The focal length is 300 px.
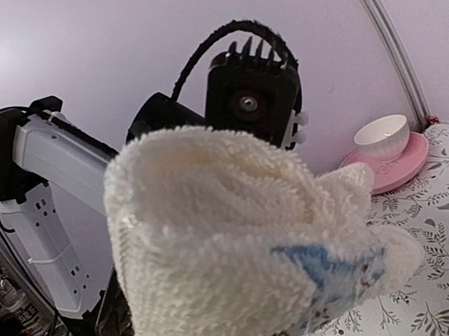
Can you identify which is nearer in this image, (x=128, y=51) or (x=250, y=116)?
(x=250, y=116)

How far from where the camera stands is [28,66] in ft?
1.633

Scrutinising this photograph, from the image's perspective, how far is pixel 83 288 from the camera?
1.203ft

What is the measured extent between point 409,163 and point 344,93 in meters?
0.209

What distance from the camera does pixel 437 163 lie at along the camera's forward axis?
1.461 ft

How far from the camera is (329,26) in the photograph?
1.843 ft

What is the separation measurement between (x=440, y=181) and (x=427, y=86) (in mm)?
271

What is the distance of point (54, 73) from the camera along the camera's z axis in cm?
51.0

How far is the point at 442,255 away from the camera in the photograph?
0.963 ft

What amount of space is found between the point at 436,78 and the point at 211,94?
62.3 centimetres

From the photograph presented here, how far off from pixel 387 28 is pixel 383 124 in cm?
21.4

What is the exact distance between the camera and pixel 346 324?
0.303 meters

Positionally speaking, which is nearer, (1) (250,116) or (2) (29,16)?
(1) (250,116)

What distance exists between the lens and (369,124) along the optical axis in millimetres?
598

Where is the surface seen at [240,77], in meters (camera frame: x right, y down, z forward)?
(0.006, -0.034, 0.110)

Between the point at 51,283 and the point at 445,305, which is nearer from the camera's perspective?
the point at 445,305

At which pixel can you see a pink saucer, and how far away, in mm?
[400, 170], 489 mm

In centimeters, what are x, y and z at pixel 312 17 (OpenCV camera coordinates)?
(18.7, -31.0, 55.3)
